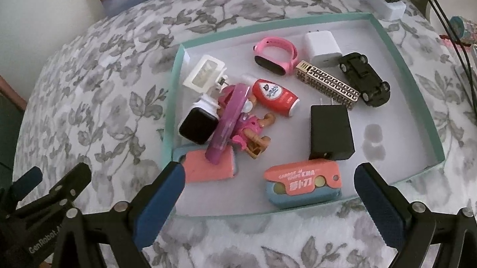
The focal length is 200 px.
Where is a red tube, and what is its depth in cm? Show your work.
Pixel: (268, 93)
Edge pixels: (262, 104), (273, 82)
Span in pixels = sqrt((273 - 262)^2 + (104 - 82)^2) = 25 px
True span ≈ 2.8 cm
Depth = focal length * true span / span in pixels = 200 * 2.8 / 25 = 22.4 cm
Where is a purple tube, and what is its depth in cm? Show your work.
Pixel: (228, 120)
Edge pixels: (210, 161), (244, 84)
Span in pixels = sqrt((244 - 210)^2 + (161 - 84)^2) = 84 px
True span ≈ 8.2 cm
Depth = focal length * true span / span in pixels = 200 * 8.2 / 84 = 19.5 cm
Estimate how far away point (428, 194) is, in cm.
16.2
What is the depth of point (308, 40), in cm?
24.5
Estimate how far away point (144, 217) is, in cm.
6.2
